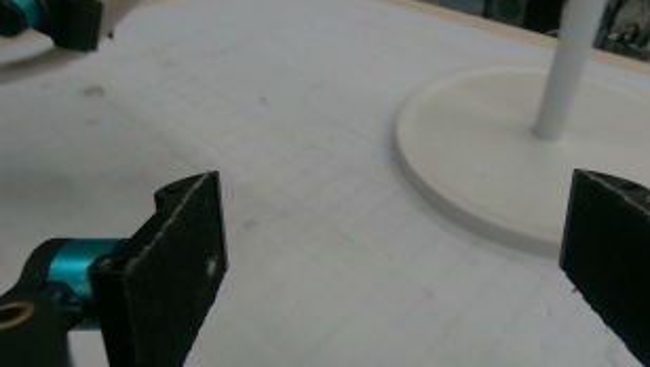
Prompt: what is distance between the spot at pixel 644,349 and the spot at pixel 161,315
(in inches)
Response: Somewhere around 3.2 in.

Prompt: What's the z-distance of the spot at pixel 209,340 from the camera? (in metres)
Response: The depth is 0.214 m.

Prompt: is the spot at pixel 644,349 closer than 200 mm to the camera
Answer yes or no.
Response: yes

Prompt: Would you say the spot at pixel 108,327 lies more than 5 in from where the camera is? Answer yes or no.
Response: no

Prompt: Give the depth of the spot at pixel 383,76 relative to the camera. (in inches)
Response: 15.9 in or so.

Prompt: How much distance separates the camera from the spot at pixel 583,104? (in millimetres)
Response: Depth: 328 mm.

